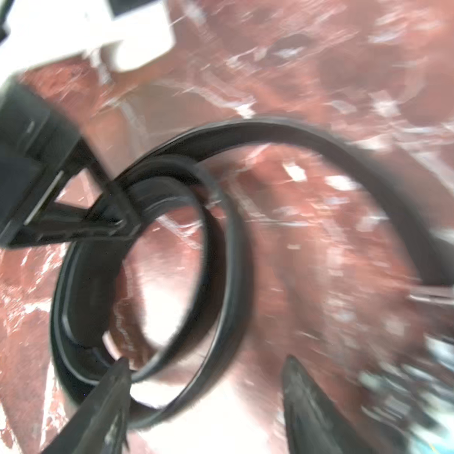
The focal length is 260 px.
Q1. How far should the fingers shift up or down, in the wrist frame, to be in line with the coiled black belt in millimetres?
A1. up 36

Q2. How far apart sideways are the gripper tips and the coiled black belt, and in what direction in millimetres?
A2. left 33

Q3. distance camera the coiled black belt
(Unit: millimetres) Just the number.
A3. 169

